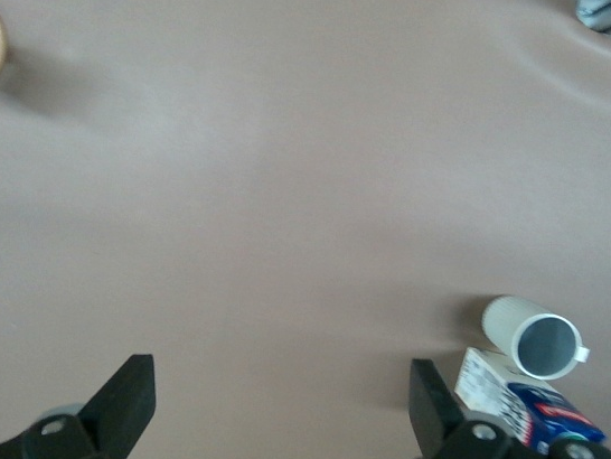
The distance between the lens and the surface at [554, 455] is 10 cm.
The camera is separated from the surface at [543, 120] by 58 cm.
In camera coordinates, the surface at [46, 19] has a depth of 56 cm.
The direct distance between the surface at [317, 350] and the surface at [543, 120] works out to 45 cm.
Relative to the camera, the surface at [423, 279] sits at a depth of 61 cm.
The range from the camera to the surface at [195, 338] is 61 cm.
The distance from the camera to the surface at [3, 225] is 59 cm.
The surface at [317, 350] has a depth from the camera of 61 cm.
